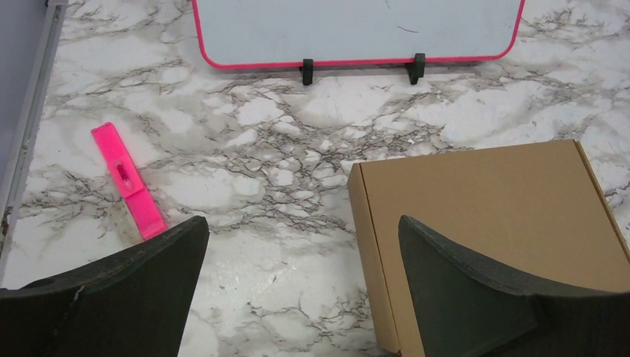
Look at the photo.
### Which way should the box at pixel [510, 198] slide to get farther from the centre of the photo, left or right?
Right

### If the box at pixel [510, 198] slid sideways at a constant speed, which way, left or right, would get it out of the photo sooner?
Right

